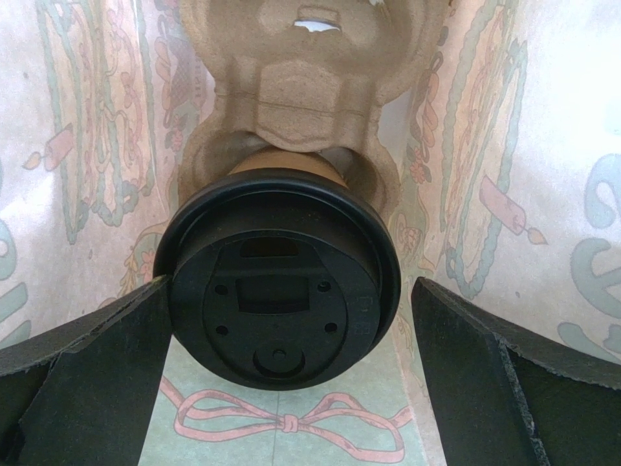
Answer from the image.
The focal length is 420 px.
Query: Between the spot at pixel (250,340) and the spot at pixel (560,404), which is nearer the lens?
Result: the spot at pixel (560,404)
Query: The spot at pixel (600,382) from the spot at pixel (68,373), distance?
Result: 0.09 metres
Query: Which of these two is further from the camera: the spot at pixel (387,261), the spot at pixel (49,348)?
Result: the spot at pixel (387,261)
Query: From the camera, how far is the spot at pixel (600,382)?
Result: 0.06 metres
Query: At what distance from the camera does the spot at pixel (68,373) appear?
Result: 0.08 metres
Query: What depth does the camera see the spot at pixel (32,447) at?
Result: 0.07 metres
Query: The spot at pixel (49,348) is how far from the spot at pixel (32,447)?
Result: 0.02 metres
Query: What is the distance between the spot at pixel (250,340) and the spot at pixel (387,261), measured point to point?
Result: 0.06 metres
